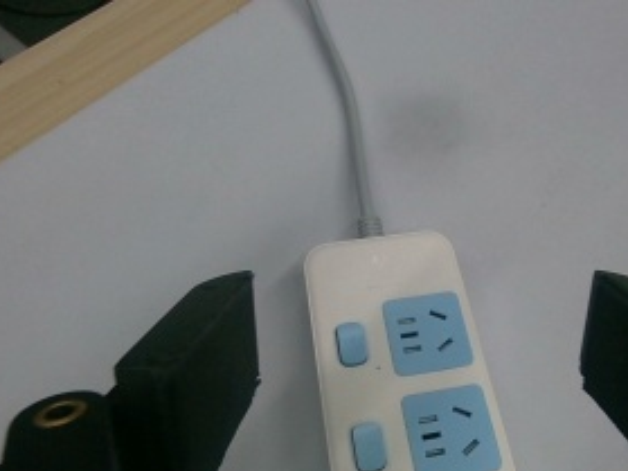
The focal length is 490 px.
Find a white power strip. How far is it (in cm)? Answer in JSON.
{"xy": [417, 442], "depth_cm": 19.1}
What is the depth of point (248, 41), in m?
0.316
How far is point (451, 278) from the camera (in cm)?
22.2
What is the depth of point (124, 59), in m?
0.306
